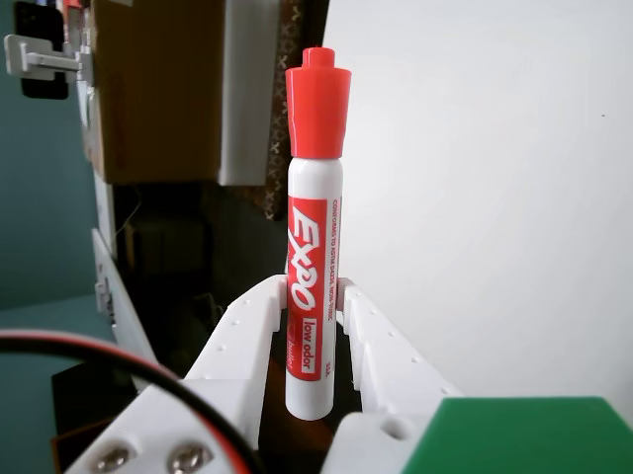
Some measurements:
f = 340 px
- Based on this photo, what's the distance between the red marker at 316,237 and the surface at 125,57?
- about 82.0cm
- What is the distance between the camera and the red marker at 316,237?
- about 13.5cm
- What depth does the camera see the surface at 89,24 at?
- about 72.1cm
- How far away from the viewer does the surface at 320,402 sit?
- about 16.0cm
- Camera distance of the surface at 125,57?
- about 73.1cm
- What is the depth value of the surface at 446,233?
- about 35.6cm
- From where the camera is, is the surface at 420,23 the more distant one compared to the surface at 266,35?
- no
